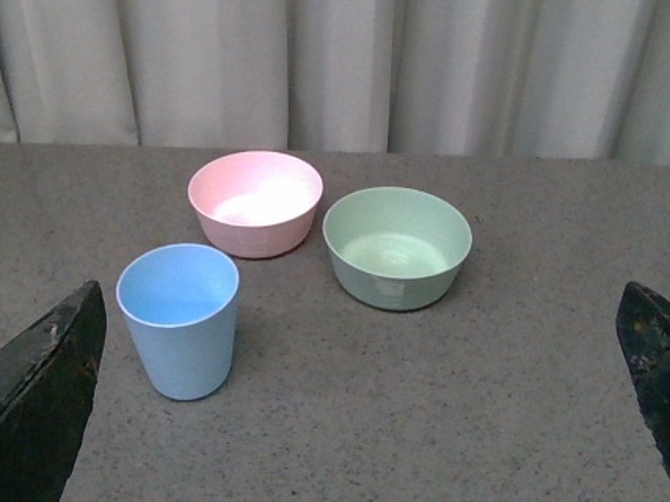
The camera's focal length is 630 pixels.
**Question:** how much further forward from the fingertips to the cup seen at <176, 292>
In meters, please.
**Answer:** roughly 0.259 meters

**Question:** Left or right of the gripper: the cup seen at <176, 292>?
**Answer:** left

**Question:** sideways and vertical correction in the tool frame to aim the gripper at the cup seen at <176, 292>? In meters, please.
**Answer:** 0.095 meters to the left and 0.234 meters down

